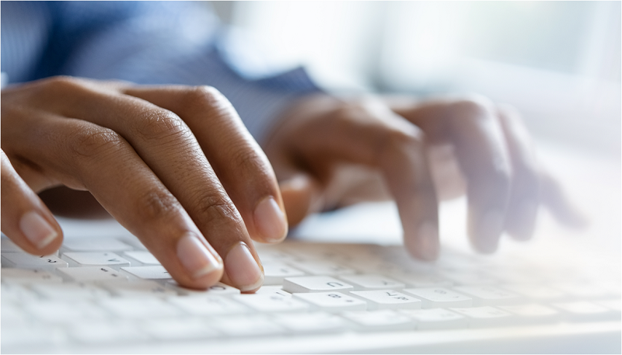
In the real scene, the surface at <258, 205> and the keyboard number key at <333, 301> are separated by 4.8 cm, point to point.
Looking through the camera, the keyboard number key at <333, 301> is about 19.9 cm away.
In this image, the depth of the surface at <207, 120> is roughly 25.3 cm.
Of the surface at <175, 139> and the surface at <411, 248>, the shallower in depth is the surface at <175, 139>.
